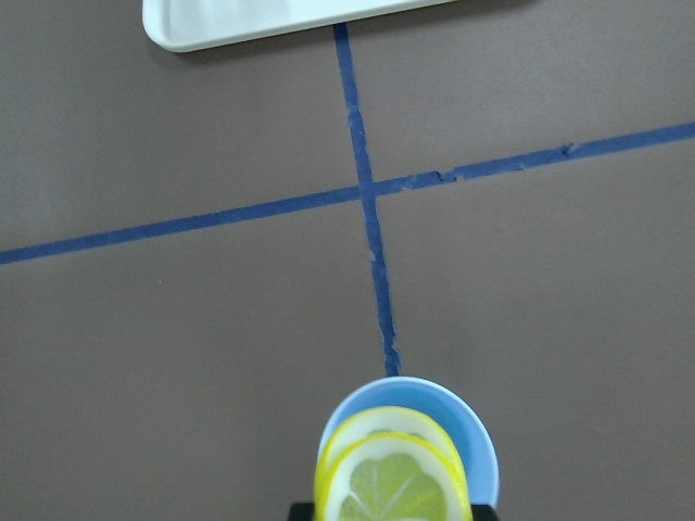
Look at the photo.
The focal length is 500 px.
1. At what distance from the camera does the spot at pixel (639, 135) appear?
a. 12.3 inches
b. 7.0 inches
a. 12.3 inches
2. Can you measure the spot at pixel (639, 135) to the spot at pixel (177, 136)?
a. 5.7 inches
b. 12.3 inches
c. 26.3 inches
b. 12.3 inches
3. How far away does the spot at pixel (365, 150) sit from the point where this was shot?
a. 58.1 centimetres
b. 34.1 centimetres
b. 34.1 centimetres
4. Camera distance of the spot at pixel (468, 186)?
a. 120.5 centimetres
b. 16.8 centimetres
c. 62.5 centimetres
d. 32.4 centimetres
d. 32.4 centimetres
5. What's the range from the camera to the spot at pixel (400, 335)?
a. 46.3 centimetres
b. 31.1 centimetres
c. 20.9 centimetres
b. 31.1 centimetres
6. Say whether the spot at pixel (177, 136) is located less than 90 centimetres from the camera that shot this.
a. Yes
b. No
a. Yes
